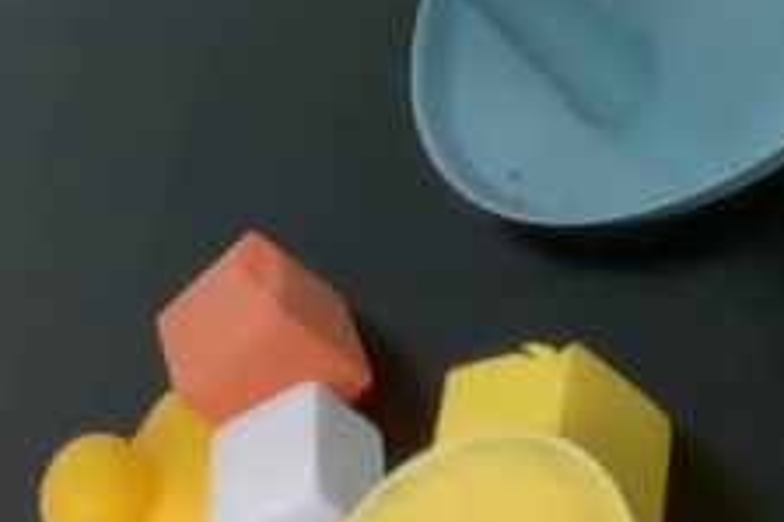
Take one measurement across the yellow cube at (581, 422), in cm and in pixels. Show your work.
Real span ≈ 4.4 cm
Edges: (452, 373), (668, 455)
Apparent span = √((668 - 452)² + (455 - 373)²) = 231 px
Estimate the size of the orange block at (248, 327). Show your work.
Real span ≈ 4.3 cm
Edges: (161, 343), (347, 310)
Apparent span = √((347 - 161)² + (343 - 310)²) = 189 px
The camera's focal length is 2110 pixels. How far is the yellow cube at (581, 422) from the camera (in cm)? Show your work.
Depth = focal length · real span / apparent span = 2110 · 4.4 / 231 = 40.2 cm
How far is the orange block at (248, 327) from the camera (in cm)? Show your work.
Depth = focal length · real span / apparent span = 2110 · 4.3 / 189 = 48.0 cm
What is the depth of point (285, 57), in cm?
58.6
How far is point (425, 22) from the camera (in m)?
0.524
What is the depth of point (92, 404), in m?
0.550
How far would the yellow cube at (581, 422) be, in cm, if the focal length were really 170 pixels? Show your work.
Depth = focal length · real span / apparent span = 170 · 4.4 / 231 = 3.2 cm
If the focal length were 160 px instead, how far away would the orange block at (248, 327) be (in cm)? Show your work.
Depth = focal length · real span / apparent span = 160 · 4.3 / 189 = 3.6 cm
